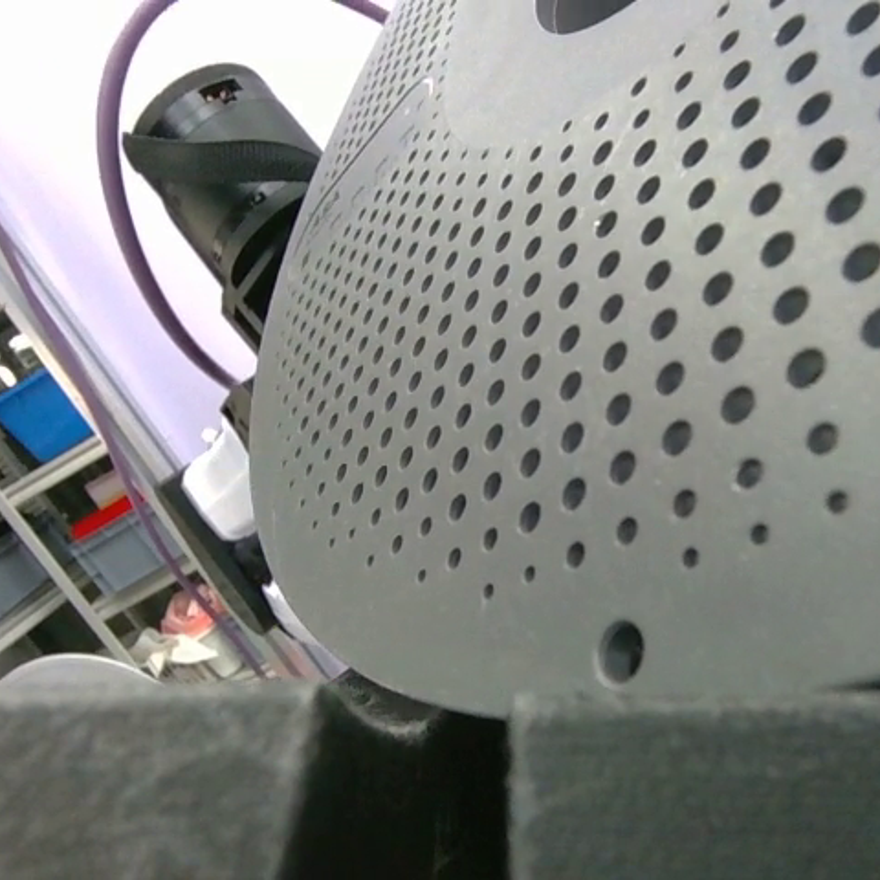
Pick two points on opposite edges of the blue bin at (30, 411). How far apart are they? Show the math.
Actual size ~ 19.6 cm
Edges: (12, 388), (60, 453)
Size in the image = sqrt((60 - 12)**2 + (453 - 388)**2) = 81 px
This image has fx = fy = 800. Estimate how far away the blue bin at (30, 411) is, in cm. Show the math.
Depth = focal length * actual size / size in the image = 800 * 19.6 / 81 = 193.6 cm
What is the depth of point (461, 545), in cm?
8.1
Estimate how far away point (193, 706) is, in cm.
3.3
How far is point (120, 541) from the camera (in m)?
2.069
